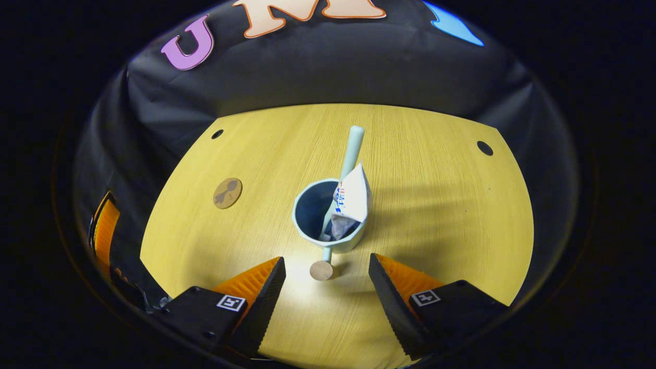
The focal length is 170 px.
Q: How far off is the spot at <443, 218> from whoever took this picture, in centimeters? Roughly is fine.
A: Looks like 23 cm.
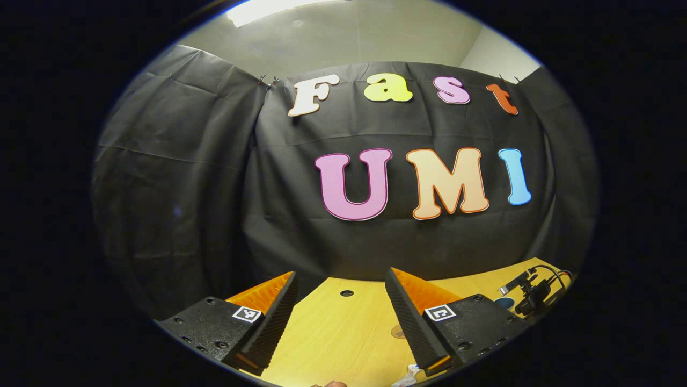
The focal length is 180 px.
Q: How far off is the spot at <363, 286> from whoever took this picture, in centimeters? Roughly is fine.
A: Looks like 66 cm.
